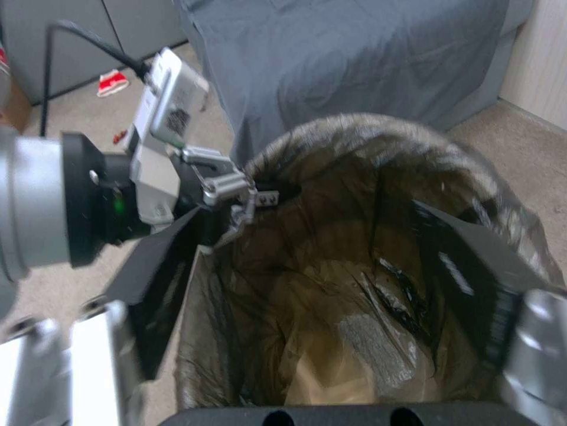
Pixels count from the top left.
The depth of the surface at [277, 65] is 59.0 centimeters.
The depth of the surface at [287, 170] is 27.5 centimeters.
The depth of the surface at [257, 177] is 26.2 centimeters.
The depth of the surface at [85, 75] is 150.5 centimeters.
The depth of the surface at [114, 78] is 146.2 centimeters.
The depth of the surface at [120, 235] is 19.4 centimeters.
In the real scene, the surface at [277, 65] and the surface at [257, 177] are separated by 38.6 centimeters, point to point.
